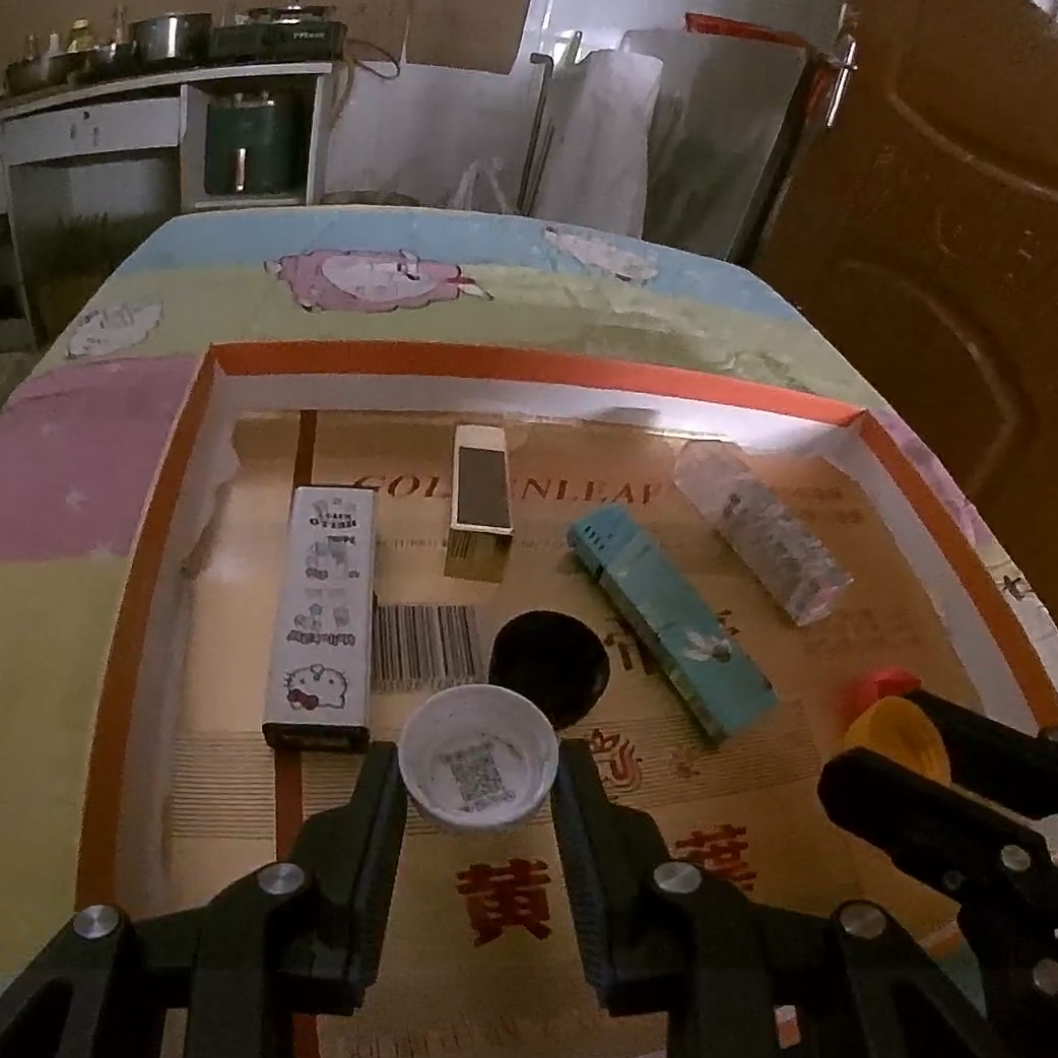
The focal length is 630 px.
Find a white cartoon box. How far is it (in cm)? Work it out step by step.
Location: (325, 619)
Opposite edges: (277, 610), (371, 616)
Size in the image = sqrt((371 - 277)^2 + (616 - 610)^2) = 94 px
Physical size: about 2.4 cm
Depth = focal length * physical size / size in the image = 630 * 2.4 / 94 = 16.1 cm
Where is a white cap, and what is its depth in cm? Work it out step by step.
Location: (477, 774)
Opposite edges: (398, 757), (559, 757)
Size in the image = 559 - 398 = 161 px
Physical size: about 3.0 cm
Depth = focal length * physical size / size in the image = 630 * 3.0 / 161 = 11.7 cm
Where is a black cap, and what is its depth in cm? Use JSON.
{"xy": [551, 665], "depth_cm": 15.6}
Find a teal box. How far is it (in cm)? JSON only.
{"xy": [666, 635], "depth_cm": 16.9}
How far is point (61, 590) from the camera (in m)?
0.16
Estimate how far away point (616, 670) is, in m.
0.17
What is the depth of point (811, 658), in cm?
18.8
